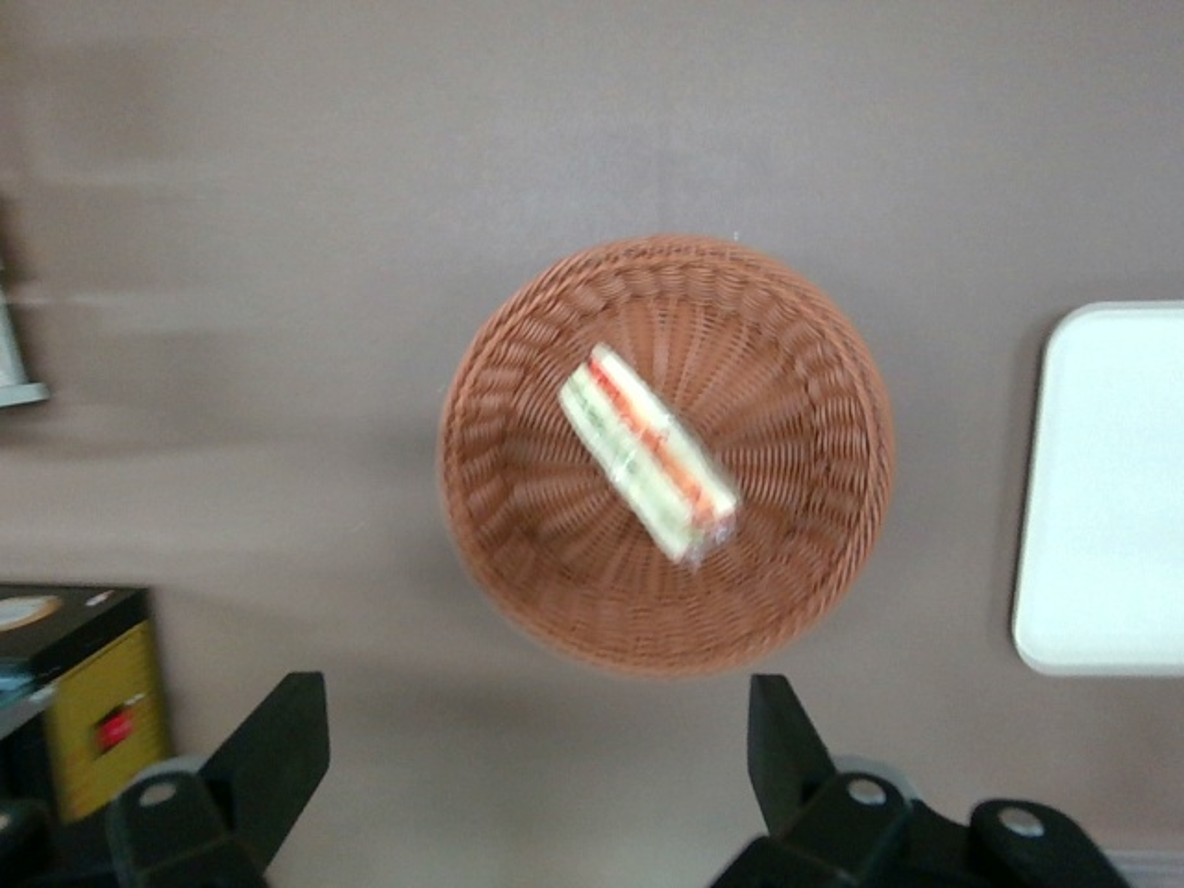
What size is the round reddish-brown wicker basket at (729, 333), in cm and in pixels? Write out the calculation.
Actual size ~ 28.7 cm
Edge pixels: (441, 455), (892, 455)
Size in pixels = 892 - 441 = 451 px
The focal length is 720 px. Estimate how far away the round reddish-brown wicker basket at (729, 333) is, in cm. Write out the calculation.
Distance from the camera = focal length * actual size / size in pixels = 720 * 28.7 / 451 = 45.8 cm
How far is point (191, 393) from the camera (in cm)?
52.0
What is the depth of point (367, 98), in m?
0.47
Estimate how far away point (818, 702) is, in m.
0.55
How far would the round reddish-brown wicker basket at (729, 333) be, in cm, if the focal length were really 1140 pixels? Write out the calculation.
Distance from the camera = focal length * actual size / size in pixels = 1140 * 28.7 / 451 = 72.5 cm
